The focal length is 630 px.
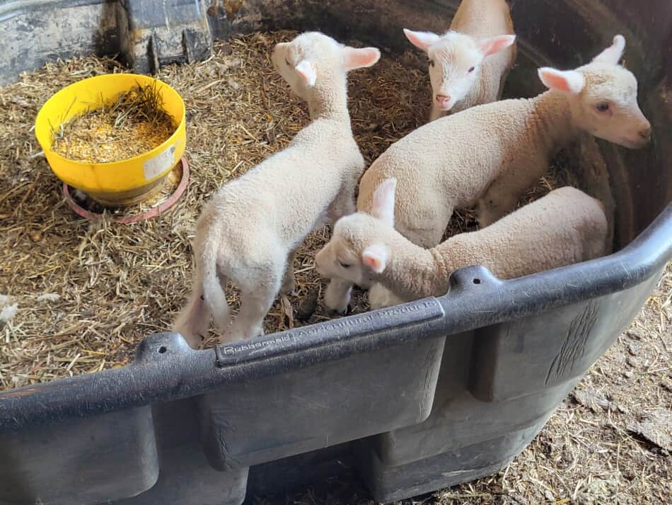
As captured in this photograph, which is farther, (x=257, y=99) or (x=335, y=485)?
(x=257, y=99)

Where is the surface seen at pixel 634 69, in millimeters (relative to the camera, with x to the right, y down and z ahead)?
(1141, -699, 2402)

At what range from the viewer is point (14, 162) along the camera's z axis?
2.94 meters

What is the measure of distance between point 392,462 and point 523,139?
52.1 inches

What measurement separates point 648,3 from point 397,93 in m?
1.36

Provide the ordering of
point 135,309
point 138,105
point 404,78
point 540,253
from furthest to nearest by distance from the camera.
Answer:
point 404,78, point 138,105, point 135,309, point 540,253

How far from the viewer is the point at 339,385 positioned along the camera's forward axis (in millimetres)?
1394

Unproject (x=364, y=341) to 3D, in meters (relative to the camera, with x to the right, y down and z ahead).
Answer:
(0.06, 0.18, 1.27)

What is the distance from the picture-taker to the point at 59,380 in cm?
118

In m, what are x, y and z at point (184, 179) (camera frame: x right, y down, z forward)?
(-0.69, -0.33, 2.86)

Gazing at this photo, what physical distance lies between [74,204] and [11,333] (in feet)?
2.16

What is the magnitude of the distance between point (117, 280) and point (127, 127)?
73cm

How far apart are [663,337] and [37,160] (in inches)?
113

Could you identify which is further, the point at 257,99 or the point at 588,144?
the point at 257,99

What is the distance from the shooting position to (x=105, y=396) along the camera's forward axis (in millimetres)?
1171

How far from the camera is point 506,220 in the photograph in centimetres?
199

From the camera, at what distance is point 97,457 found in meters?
1.32

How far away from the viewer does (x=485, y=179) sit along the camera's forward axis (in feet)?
7.77

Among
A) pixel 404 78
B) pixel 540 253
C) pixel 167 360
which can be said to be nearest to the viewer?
pixel 167 360

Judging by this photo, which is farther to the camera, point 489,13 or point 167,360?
point 489,13

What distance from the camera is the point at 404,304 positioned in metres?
1.31

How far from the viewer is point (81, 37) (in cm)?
344

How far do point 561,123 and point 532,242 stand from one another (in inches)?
30.3
